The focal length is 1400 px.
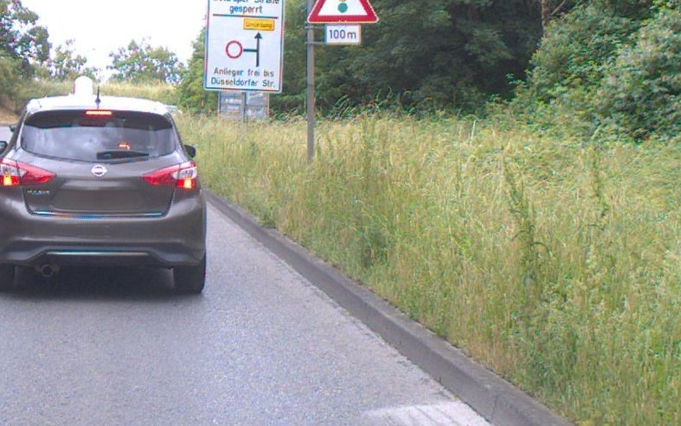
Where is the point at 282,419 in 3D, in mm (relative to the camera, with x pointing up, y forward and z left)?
(-964, 6978, 291)

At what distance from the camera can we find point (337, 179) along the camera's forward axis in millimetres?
14194

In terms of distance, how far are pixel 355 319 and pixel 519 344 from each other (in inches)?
101

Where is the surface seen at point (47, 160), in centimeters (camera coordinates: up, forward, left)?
(38, 1056, 223)

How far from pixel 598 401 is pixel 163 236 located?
4.87 meters

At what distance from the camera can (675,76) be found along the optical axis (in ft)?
71.2

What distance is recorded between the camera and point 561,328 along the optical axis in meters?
7.07

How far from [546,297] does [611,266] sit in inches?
14.2

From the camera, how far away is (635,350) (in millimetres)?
6519

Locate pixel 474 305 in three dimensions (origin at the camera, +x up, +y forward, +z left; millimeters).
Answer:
(-523, 8590, -790)

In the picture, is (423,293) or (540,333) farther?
(423,293)

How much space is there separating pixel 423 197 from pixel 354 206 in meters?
0.77

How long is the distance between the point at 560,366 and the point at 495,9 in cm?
3503

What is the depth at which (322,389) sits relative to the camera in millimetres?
7772

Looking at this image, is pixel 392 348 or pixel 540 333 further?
pixel 392 348

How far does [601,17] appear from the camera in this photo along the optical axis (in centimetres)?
2908

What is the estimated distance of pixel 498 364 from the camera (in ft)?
25.3

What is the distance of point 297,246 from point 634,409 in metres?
7.95

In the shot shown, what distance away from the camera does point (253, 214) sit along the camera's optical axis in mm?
17690

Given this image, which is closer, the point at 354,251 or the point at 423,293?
the point at 423,293

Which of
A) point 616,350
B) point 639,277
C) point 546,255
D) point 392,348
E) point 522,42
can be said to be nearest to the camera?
point 616,350

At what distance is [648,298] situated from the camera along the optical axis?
23.6ft

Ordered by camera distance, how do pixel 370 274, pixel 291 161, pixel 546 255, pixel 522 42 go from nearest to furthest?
pixel 546 255 → pixel 370 274 → pixel 291 161 → pixel 522 42
